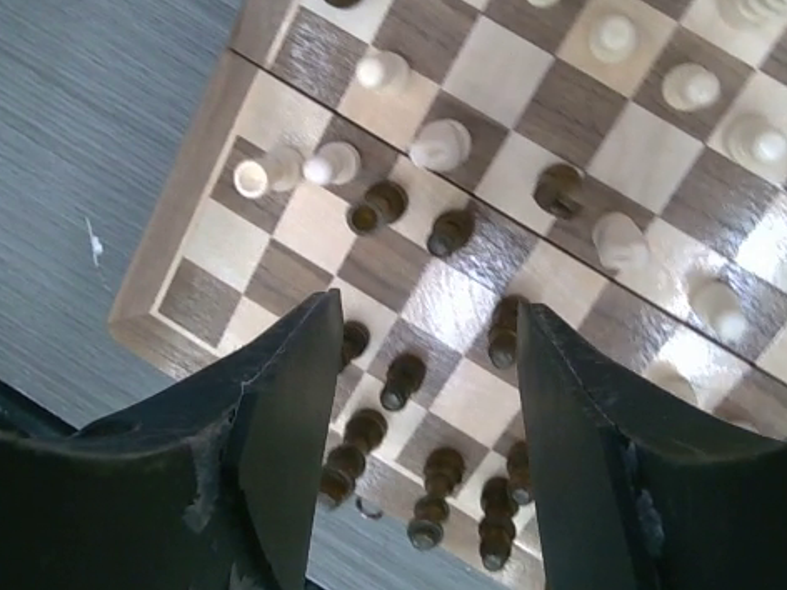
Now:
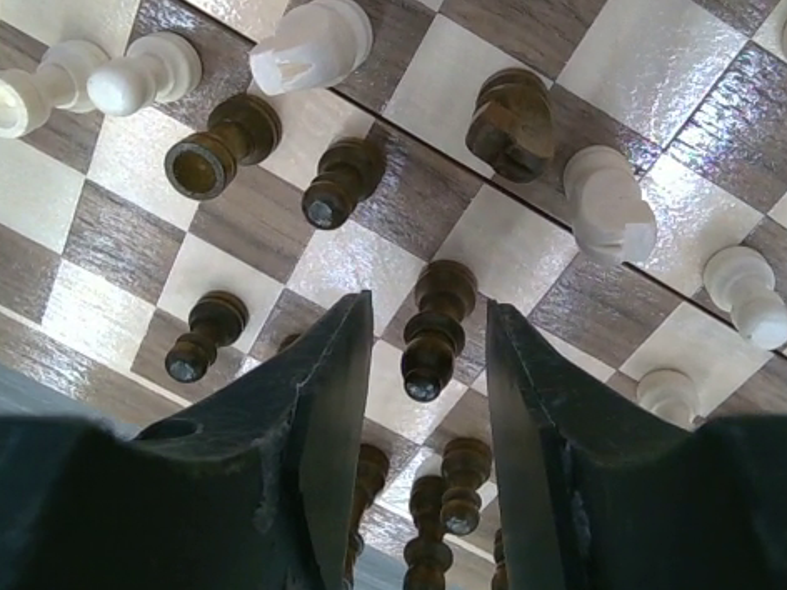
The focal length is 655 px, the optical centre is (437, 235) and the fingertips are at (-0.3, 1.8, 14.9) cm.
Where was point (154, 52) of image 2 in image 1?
[338, 151]
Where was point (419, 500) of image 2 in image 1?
[489, 502]
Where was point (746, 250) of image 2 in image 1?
[719, 285]
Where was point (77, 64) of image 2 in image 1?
[288, 159]
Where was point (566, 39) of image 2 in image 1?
[590, 145]
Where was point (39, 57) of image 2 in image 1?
[260, 157]
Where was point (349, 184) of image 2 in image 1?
[454, 232]
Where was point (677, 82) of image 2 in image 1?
[662, 172]
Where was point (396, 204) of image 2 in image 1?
[480, 254]
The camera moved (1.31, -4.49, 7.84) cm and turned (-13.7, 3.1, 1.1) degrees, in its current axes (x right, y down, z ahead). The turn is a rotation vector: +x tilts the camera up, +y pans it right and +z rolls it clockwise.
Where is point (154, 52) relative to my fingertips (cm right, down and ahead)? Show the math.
Match in image 1: (338, 151)
Lens distortion: small
With the camera's turn undone = (338, 151) rotated by (13.7, -3.1, -1.1) degrees = (291, -16)
Parallax in x = 291 - 154 = 137 px
Pixels from centre = 291 - 437 = -146 px
Depth = (focal length * move right - pixels from centre * move ahead) / parallax = (655 * 1.31 - (-146) * 7.84) / 137 = (858.05 - (-1144.64)) / 137 = 2002.69 / 137 = 14.6 cm
Right of the camera = (x - centre x) * depth / focal length = (154 - 437) * 14.6 / 655 = -6.3 cm
Down from the camera = (y - centre y) * depth / focal length = (52 - 235) * 14.6 / 655 = -4.1 cm
Offset = (right, down, depth) - fingertips = (-6.3, -4.1, 14.6) - (-0.3, 1.8, 14.9) = (-6.0, -5.9, -0.3) cm
Would the fingertips close on that exact spot? no
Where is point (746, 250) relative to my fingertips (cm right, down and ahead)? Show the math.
Match in image 1: (719, 285)
Lens distortion: small
With the camera's turn undone = (719, 285) rotated by (13.7, -3.1, -1.1) degrees = (680, 123)
Parallax in y = 123 - 250 = -127 px
Pixels from centre = 123 - 235 = -112 px
Depth = (focal length * move down - pixels from centre * move ahead) / parallax = (655 * (-4.49) - (-112) * 7.84) / (-127) = (-2940.95 - (-878.08)) / (-127) = -2062.87 / (-127) = 16.2 cm
Right of the camera = (x - centre x) * depth / focal length = (746 - 437) * 16.2 / 655 = 7.6 cm
Down from the camera = (y - centre y) * depth / focal length = (250 - 235) * 16.2 / 655 = 0.4 cm
Offset = (right, down, depth) - fingertips = (7.6, 0.4, 16.2) - (-0.3, 1.8, 14.9) = (7.9, -1.4, 1.3) cm
Would the fingertips close on that exact spot? no
